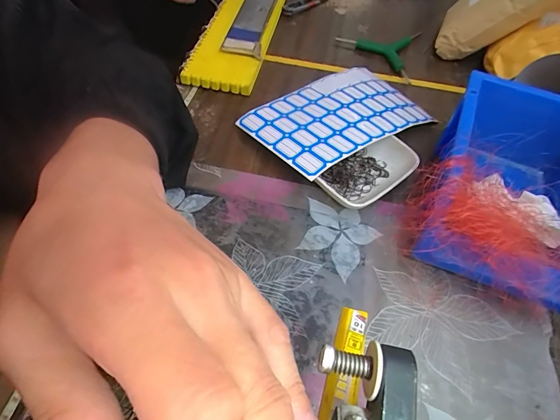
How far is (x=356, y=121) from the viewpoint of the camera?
1.148 ft

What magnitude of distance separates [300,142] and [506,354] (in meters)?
0.235

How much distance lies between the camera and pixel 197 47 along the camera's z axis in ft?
1.402

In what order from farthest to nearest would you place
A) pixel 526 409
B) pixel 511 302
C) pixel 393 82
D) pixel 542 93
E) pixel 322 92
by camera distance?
1. pixel 393 82
2. pixel 322 92
3. pixel 542 93
4. pixel 511 302
5. pixel 526 409

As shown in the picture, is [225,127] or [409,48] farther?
[409,48]

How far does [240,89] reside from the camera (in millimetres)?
401

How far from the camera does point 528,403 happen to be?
236mm

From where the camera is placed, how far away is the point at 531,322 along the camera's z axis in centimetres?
26.8

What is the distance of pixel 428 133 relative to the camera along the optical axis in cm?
38.9

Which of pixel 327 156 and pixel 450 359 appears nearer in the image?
pixel 450 359

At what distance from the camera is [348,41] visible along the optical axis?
471 millimetres

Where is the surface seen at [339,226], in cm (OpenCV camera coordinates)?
(5.2, 1.4, 30.8)

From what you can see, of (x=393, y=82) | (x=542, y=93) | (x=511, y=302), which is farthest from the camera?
(x=393, y=82)

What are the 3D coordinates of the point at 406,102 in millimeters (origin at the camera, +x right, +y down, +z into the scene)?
(144, -123, 401)

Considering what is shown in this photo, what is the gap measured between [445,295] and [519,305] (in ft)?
0.182

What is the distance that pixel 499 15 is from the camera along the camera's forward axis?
40.8cm

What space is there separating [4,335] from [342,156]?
0.859ft

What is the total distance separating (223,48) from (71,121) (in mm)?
239

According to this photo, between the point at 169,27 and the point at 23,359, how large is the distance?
78.8 cm

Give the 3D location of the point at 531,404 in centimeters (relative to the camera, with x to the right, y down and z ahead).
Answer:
(16.9, 13.0, 23.6)

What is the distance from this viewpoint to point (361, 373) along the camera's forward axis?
12.4 cm

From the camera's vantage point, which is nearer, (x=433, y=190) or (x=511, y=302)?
(x=433, y=190)

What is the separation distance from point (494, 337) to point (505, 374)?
0.026 meters
